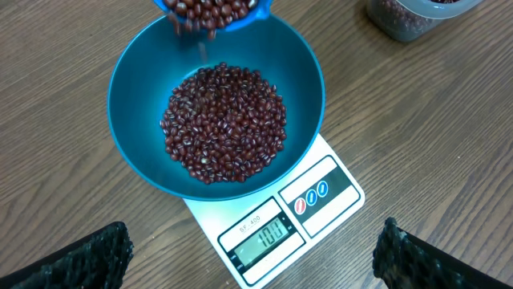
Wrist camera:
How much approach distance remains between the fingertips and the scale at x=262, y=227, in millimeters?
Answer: approx. 121 mm
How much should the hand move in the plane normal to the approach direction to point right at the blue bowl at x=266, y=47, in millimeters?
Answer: 9 mm right, 46 mm up
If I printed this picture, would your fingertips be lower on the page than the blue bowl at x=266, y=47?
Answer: yes
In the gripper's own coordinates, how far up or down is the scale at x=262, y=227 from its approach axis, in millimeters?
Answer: 111 mm down
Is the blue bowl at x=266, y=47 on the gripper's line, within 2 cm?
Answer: no
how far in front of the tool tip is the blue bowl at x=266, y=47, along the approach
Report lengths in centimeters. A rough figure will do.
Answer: approx. 20 cm
